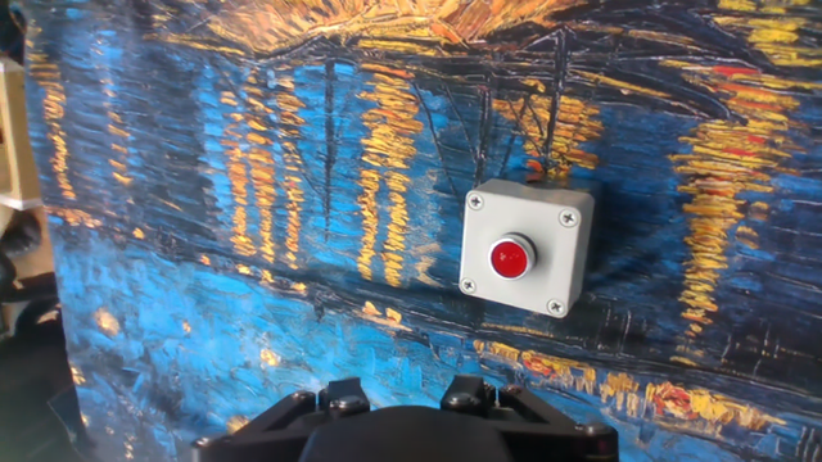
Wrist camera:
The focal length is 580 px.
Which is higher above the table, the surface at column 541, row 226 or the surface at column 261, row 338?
The surface at column 541, row 226.
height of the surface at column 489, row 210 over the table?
84 mm.
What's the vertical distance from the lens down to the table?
426 mm.
